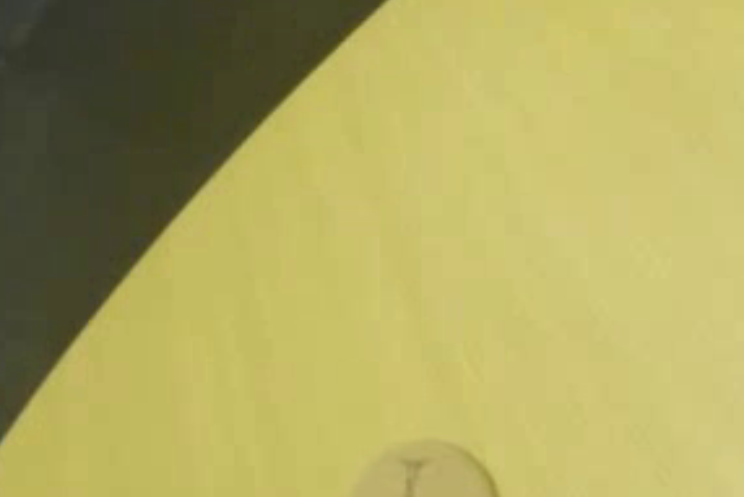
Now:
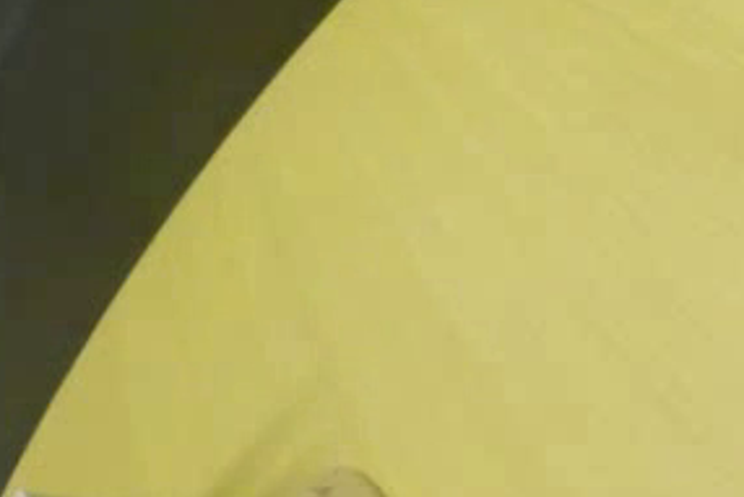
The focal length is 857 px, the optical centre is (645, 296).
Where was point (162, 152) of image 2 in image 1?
[240, 78]
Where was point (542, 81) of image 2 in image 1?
[694, 41]
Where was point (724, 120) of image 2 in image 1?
out of view
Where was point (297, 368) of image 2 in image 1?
[385, 316]
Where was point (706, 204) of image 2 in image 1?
out of view
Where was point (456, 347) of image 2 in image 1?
[582, 309]
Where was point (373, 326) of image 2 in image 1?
[481, 279]
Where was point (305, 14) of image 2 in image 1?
out of view
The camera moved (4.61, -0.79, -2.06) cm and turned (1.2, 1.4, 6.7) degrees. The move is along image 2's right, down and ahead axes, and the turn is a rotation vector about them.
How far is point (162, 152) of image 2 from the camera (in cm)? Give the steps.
In image 1: (240, 78)
Lens distortion: too large to triangulate
Estimated depth: about 62.8 cm
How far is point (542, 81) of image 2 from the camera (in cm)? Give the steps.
In image 1: (694, 41)
Lens distortion: too large to triangulate
Estimated depth: about 38.7 cm
